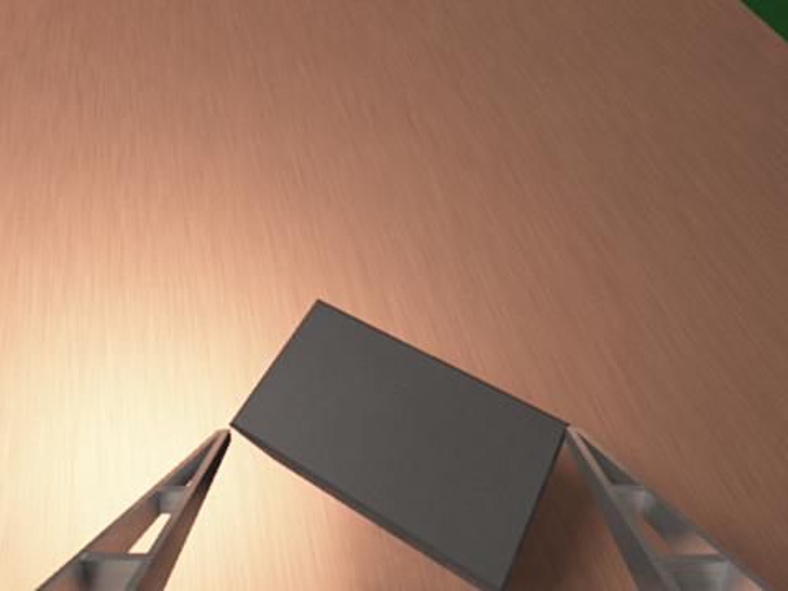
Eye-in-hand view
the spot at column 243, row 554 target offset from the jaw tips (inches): 2.3 to the left, 2.7 down, 0.8 forward
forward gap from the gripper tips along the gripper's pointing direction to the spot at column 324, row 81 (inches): 8.8
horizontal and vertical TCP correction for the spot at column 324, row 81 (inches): 1.8 to the left, 4.4 up
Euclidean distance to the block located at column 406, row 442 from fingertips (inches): 0.2
